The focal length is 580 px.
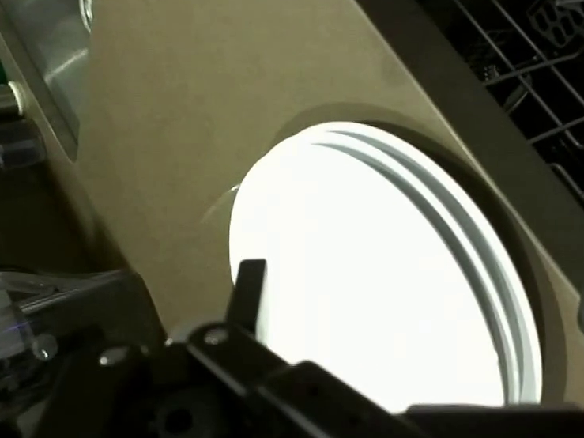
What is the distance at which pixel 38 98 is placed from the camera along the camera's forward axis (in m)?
0.771

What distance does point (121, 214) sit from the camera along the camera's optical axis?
0.643 metres

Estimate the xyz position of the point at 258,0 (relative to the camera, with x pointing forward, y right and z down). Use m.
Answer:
(0.326, -0.018, -0.122)

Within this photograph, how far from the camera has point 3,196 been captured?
0.822 m

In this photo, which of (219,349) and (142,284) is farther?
(142,284)

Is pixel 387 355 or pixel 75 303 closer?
pixel 387 355

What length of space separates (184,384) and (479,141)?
7.24 inches

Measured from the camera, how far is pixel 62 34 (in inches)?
29.38

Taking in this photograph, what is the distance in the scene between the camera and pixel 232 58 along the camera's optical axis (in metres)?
0.367

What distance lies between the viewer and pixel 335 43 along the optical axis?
289 mm

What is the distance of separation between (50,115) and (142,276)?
0.863ft

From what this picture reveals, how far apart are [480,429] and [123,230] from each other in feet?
1.991

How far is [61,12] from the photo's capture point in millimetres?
739

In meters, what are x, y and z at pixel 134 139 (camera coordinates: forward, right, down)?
(0.542, -0.144, -0.073)

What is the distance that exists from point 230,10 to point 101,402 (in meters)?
0.299

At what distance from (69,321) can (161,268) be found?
0.121 m

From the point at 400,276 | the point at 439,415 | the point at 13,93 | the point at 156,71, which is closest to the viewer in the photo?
the point at 439,415

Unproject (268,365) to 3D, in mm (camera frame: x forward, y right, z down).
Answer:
(105, -4, 27)

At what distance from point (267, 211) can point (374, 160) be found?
0.311 ft

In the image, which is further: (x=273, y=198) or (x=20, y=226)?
(x=20, y=226)

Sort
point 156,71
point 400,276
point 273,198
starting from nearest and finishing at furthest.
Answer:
point 400,276 → point 273,198 → point 156,71

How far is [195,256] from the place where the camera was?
51.7 cm

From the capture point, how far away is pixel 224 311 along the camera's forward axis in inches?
19.93
